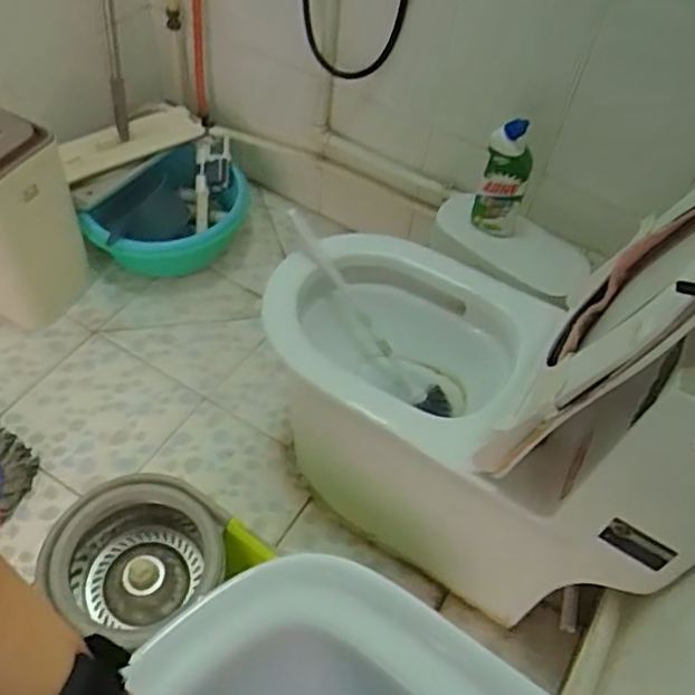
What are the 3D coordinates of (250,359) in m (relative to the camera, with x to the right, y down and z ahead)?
(-0.199, 0.024, 1.457)

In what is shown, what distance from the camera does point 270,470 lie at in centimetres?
130.6

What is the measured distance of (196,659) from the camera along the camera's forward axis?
44.2cm

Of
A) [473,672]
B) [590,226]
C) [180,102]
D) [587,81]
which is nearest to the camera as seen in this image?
[473,672]

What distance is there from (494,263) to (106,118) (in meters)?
0.87

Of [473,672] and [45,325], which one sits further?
[45,325]

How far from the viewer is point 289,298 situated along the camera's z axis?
42.67 inches

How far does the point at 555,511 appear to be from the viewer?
0.88 meters

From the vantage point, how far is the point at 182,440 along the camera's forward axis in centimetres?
132.9

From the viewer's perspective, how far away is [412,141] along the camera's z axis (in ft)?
4.76

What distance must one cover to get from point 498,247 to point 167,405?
709 millimetres

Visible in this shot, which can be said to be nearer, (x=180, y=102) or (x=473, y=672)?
(x=473, y=672)

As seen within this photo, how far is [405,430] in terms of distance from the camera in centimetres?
97.9

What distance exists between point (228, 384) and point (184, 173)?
49.4 cm

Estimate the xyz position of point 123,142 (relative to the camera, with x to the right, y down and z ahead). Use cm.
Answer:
(-46.4, -42.4, 146.4)

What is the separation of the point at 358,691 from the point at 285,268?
0.73 m

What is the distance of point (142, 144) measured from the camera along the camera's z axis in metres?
1.51

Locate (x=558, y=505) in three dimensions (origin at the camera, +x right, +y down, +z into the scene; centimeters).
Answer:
(26.1, 19.6, 87.7)

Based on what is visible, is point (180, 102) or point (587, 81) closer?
point (587, 81)

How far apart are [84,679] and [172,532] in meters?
0.78

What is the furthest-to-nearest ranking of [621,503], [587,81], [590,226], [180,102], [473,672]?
[180,102], [590,226], [587,81], [621,503], [473,672]

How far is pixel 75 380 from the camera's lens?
1.38 meters

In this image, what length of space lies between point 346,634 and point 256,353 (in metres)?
1.04
